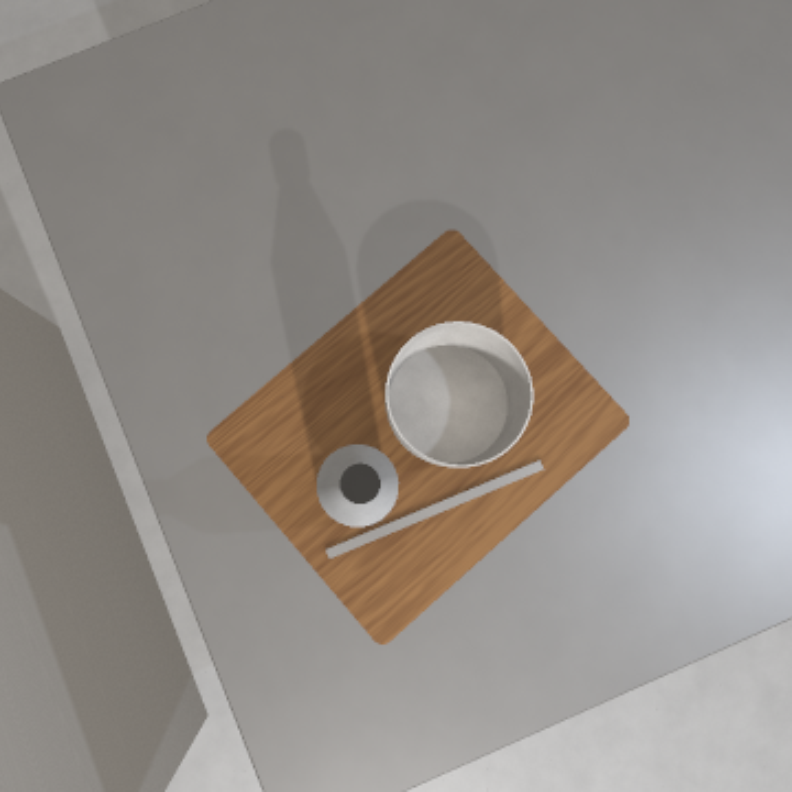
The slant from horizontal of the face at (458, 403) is 0 degrees.
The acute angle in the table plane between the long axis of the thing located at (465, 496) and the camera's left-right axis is 23 degrees.
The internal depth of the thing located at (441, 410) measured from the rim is 0.07 metres.
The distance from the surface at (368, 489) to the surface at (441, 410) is 0.21 metres.
